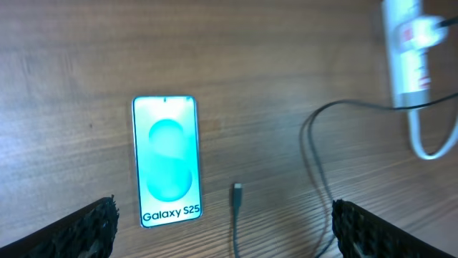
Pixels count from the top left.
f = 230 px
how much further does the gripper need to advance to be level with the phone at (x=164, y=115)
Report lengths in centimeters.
17.4 centimeters
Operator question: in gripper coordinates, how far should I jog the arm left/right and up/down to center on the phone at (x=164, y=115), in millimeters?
73 millimeters left, then 29 millimeters down
